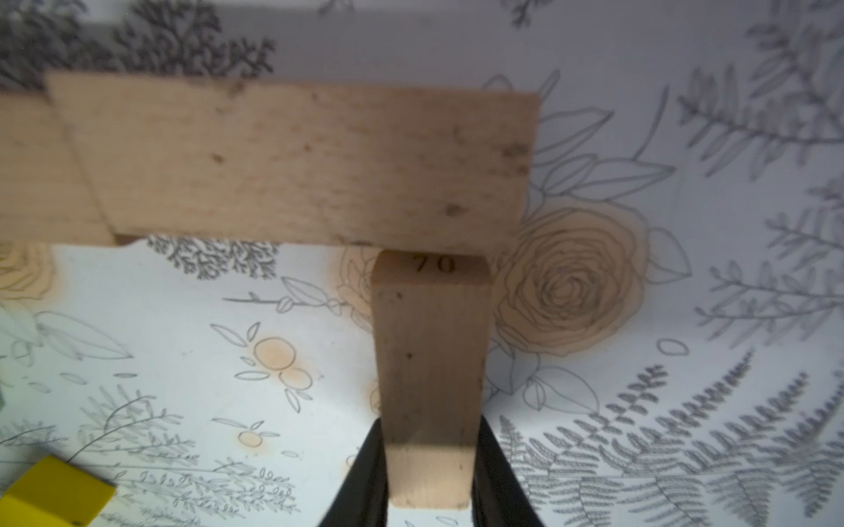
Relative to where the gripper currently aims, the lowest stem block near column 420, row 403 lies 0.2cm left and 2.6cm up.
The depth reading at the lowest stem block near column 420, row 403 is 7.4cm.
